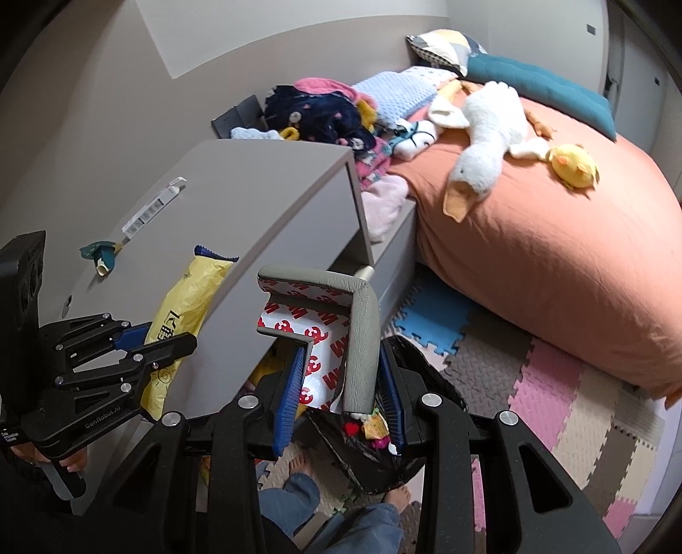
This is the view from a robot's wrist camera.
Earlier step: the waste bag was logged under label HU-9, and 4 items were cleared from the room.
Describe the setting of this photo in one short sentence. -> It is a bedroom with a bed, a grey desk-like surface and foam floor mats.
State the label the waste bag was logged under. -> The waste bag was logged under label HU-9.
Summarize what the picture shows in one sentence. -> Black grippers hold a grey foam piece and a yellow packet near an open black bag, with a bed topped with plush toys in the background.
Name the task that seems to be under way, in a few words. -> Throwing away trash
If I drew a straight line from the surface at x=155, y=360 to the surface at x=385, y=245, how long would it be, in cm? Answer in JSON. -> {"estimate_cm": 60.1}
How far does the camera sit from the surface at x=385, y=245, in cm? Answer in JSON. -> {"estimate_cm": 66.3}
